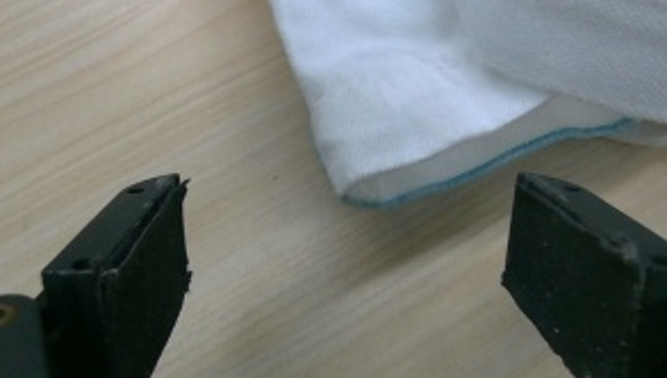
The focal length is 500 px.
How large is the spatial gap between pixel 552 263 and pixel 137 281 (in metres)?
0.068

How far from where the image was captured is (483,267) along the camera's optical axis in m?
0.137

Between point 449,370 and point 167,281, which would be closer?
point 167,281

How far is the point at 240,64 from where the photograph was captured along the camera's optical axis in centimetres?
16.6

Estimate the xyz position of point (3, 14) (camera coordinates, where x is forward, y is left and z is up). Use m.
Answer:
(0.180, 0.127, 0.067)

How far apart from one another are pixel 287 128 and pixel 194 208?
1.49 inches

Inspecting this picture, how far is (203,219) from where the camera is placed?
0.473 ft

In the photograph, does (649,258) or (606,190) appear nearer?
(649,258)

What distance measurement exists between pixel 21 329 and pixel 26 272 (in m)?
0.094

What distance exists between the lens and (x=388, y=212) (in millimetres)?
144

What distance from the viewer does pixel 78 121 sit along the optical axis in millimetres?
159

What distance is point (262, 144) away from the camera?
15.3cm

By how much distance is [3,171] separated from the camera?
0.501 ft

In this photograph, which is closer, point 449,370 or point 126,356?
point 126,356

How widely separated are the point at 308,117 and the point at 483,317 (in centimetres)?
7.7

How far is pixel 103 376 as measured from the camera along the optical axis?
0.067m

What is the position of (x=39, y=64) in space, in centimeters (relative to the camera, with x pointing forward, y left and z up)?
(16.9, 10.5, 4.4)

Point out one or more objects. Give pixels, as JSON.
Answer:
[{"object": "tote bag", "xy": [397, 44]}]
